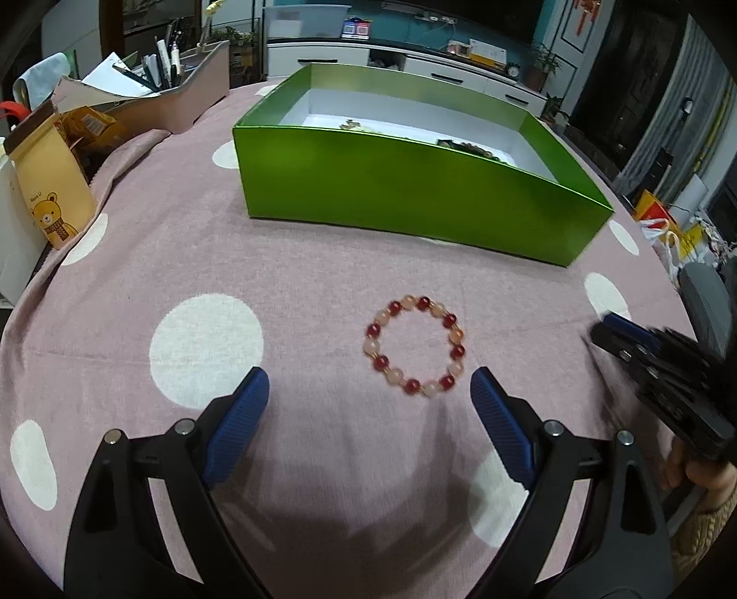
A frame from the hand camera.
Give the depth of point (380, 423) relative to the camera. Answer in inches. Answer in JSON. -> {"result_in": 5.0}
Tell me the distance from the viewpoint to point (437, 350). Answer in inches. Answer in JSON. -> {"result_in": 6.0}
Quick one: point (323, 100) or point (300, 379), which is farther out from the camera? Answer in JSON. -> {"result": "point (323, 100)"}
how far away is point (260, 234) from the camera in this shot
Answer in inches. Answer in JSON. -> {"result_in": 7.2}
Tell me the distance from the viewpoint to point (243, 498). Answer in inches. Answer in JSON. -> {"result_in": 3.8}
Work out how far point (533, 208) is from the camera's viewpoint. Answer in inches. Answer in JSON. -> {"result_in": 6.5}
